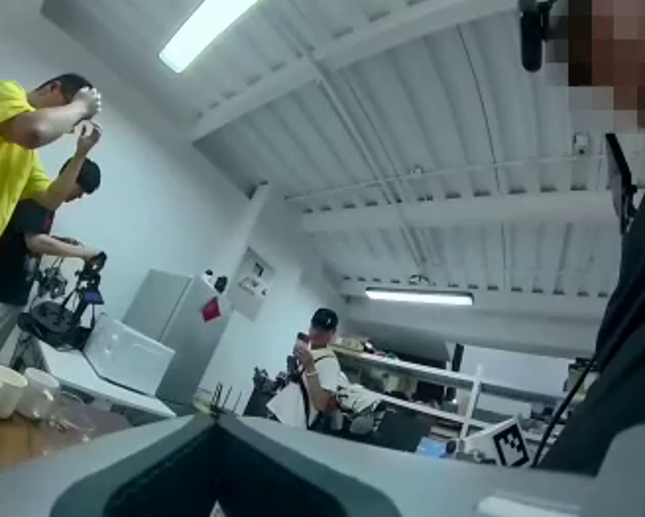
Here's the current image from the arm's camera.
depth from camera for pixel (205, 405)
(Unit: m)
1.950 m
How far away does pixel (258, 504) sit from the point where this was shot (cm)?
7.6 cm
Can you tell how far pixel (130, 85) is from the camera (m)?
1.844 m
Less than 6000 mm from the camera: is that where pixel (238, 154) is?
yes
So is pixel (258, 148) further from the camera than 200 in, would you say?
no
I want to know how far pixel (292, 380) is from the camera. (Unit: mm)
1909 mm
